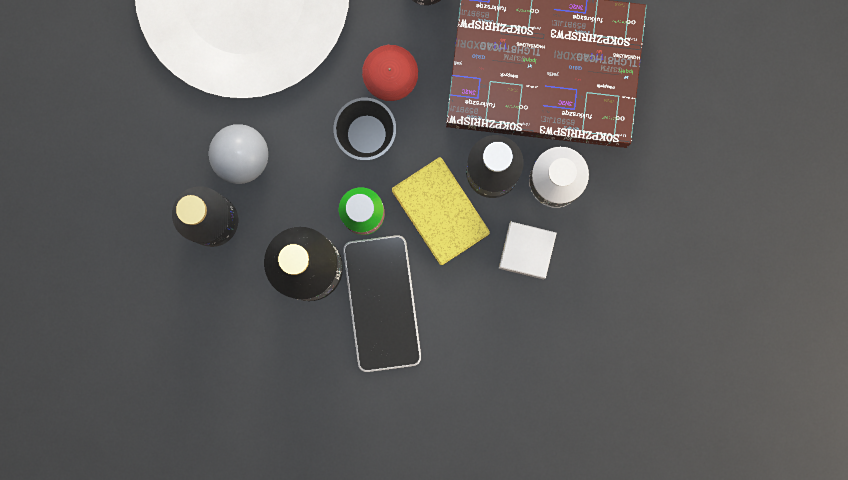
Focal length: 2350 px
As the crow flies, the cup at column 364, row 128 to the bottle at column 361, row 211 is 0.15 m.
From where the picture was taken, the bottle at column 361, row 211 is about 2.54 m away.
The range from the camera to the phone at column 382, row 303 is 2.65 m.
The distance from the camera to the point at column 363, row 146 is 2.66 m.
